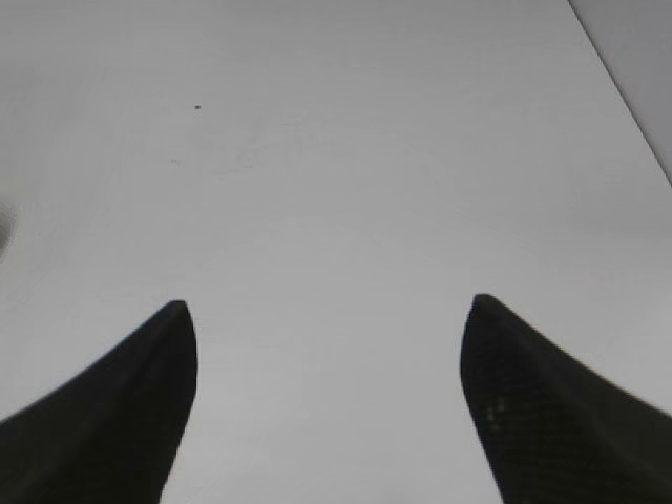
Input: What is the depth value of the point at 208,381?
Output: 322 millimetres
Input: Of the two, the point at 338,109 and the point at 295,460, which one is farther back?
Output: the point at 338,109
Input: Please report the distance between the lens and the point at 313,332.
Output: 341 millimetres
Input: Between the point at 568,454 and the point at 443,152, which is at greater depth?
Output: the point at 443,152
Input: Check whether the distance from the camera to the point at 203,270 exceeds 200 millimetres. Answer yes or no.
Output: yes
